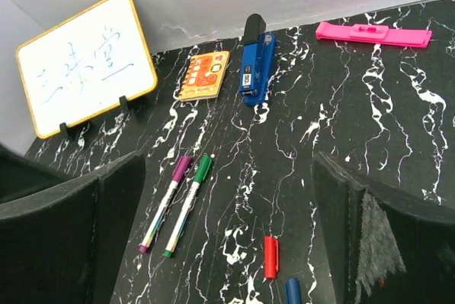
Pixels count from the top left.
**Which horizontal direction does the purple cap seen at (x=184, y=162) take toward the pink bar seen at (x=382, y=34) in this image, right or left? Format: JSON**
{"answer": "right"}

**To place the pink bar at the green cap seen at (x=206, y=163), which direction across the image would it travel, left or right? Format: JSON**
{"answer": "left"}

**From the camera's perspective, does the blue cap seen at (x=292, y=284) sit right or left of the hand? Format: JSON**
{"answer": "right"}

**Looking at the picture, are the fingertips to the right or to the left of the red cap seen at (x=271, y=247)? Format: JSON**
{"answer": "left"}

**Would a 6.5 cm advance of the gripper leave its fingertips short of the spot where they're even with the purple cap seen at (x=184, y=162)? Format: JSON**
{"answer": true}

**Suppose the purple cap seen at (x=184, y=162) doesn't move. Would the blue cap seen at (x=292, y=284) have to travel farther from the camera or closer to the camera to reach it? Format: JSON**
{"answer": "farther"}

